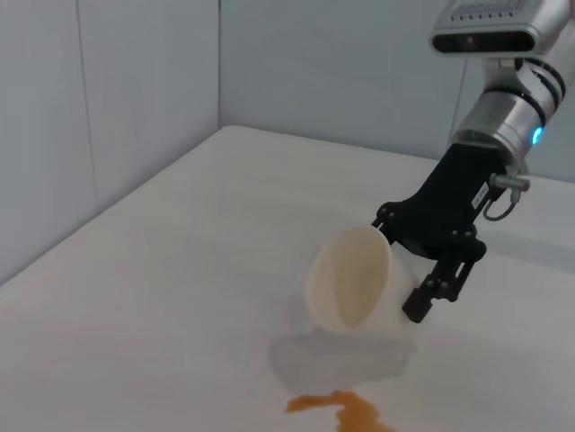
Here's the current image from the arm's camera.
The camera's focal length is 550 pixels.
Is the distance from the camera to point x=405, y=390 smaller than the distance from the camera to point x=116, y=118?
Yes.
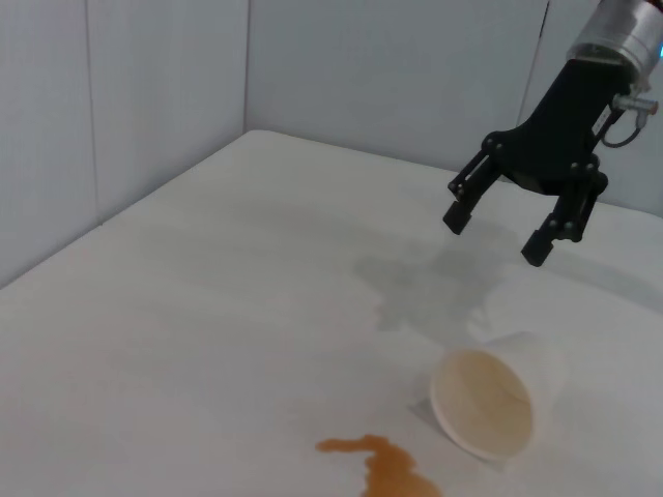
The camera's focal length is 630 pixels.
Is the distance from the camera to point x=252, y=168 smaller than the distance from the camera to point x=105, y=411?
No.
